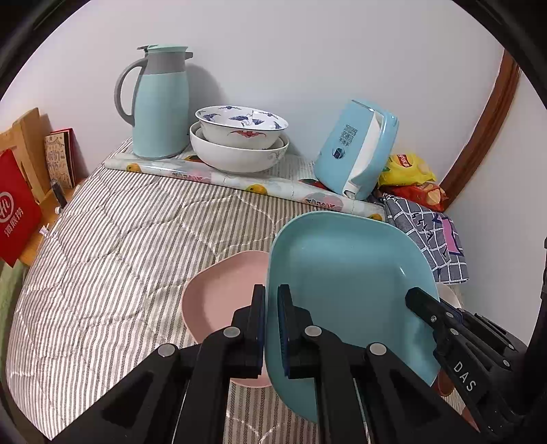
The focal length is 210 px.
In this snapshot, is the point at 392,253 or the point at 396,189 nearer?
the point at 392,253

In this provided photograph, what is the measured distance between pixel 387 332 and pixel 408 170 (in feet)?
1.472

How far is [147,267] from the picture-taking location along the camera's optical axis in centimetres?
24.1

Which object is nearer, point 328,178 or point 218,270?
point 218,270

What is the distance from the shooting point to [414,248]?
0.151m

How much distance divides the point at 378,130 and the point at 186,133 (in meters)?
0.387

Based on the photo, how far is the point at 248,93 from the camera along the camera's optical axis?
39.5cm

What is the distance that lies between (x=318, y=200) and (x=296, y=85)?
27.6cm

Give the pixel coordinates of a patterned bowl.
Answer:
(243,126)

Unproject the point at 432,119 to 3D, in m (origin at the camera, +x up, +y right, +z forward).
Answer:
(0.332, 0.454, 0.382)

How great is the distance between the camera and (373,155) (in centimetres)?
29.6

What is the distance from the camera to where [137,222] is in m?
0.279

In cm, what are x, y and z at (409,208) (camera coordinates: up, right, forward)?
(6.1, 29.6, 37.3)

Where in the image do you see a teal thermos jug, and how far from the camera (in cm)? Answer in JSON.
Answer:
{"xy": [161, 102], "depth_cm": 29.0}

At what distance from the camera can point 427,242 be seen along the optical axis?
359 millimetres

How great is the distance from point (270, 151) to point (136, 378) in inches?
13.43

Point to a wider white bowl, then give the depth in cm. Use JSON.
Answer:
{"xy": [236, 157], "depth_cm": 31.9}

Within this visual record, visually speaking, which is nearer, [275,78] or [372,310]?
[372,310]

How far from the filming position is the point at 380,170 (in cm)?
30.7

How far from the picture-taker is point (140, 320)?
19.9cm
